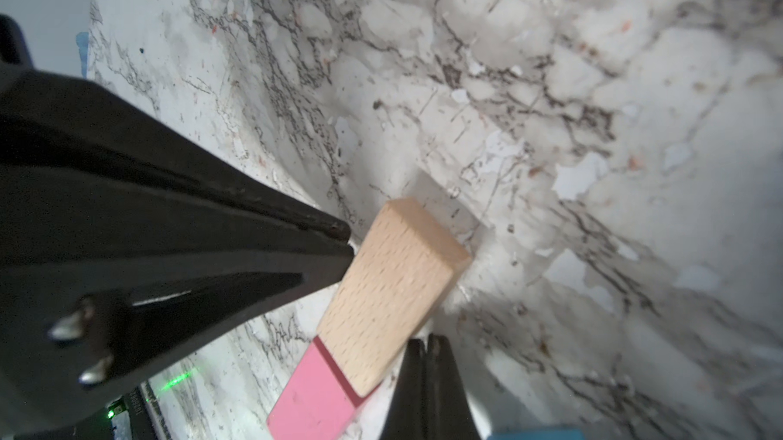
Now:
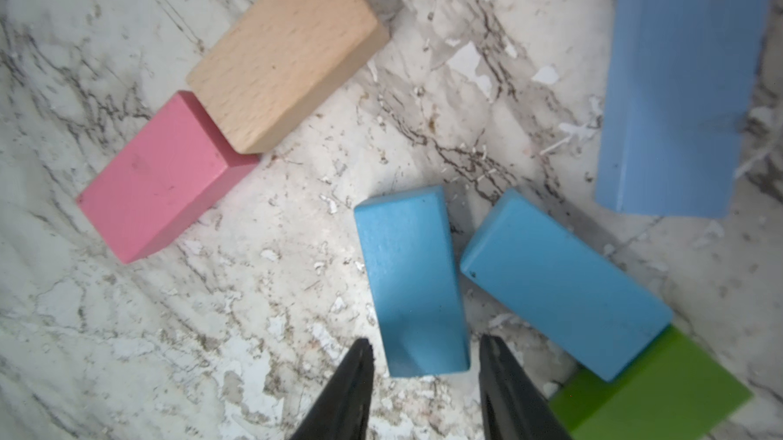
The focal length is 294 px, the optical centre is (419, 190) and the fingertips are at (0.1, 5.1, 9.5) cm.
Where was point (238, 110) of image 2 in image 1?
[354, 358]
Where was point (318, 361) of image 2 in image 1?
out of view
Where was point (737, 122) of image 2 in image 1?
out of view
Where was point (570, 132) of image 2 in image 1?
[779, 360]
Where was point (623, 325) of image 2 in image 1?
out of view
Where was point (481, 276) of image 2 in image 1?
out of view
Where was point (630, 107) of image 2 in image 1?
out of view
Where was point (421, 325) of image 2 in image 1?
out of view
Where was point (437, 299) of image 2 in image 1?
out of view
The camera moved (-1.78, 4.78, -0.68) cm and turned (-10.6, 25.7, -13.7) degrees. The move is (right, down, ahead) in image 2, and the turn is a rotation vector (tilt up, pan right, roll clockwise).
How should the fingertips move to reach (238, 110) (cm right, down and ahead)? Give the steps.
Same point in image 1: (354, 358)
Lens distortion: small, but non-square pixels can throw off triangulation
Depth by eye ≈ 9.3 cm
Right of the camera = (x − centre x) × depth ÷ focal length = (238 − 419) × 9.3 ÷ 294 = -5.7 cm
Down from the camera = (y − centre y) × depth ÷ focal length = (110 − 190) × 9.3 ÷ 294 = -2.5 cm
Offset = (right, down, depth) − fingertips = (-5.7, -2.5, 9.3) − (0.1, 5.1, 9.5) = (-5.8, -7.6, -0.2) cm
Between the fingers? no
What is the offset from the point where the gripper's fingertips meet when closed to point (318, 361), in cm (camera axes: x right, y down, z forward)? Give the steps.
Same point in image 1: out of view, so can't triangulate
Depth by eye ≈ 12.1 cm
Right of the camera ≈ -4.2 cm
Down from the camera ≈ 6.6 cm
Offset = (right, down, depth) − fingertips = (-4.2, 6.6, 12.1) − (0.1, 5.1, 9.5) = (-4.3, 1.5, 2.6) cm
Between the fingers? no
